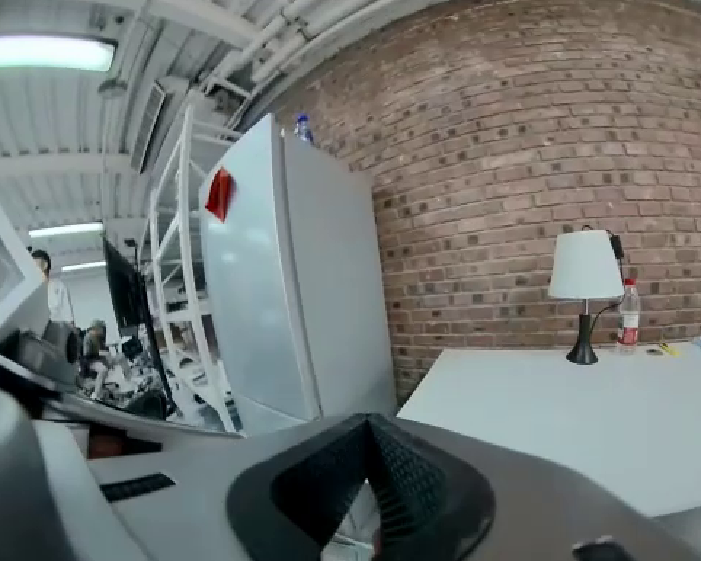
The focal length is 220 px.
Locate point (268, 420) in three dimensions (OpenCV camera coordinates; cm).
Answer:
(-29.1, 47.1, 64.4)

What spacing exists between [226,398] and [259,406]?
0.35 meters

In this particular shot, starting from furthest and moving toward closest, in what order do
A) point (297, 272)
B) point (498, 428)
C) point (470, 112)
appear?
1. point (470, 112)
2. point (297, 272)
3. point (498, 428)

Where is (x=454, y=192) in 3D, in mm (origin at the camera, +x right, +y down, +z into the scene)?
(412, -364, 811)

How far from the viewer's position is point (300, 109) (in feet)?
4.24

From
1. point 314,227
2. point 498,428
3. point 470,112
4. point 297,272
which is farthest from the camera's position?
point 470,112

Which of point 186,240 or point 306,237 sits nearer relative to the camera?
point 306,237

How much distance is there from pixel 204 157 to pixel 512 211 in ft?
4.92

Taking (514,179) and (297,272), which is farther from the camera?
(514,179)

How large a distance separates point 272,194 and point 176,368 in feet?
5.33

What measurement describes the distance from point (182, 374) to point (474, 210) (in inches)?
76.15

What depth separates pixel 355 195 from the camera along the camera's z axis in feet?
2.76

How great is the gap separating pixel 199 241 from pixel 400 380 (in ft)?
4.55

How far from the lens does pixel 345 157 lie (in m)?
1.10

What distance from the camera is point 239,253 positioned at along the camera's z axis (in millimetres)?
621

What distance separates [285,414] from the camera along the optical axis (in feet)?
1.89

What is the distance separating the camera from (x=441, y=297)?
868 mm

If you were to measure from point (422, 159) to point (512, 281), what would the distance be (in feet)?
2.06

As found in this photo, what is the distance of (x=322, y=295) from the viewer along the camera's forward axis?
621 mm

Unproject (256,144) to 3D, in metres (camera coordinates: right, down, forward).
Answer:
(-0.258, -0.374, 0.544)

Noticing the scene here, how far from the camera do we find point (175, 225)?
2.831 ft

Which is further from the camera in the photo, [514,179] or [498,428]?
[514,179]

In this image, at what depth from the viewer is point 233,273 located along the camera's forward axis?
25.56 inches
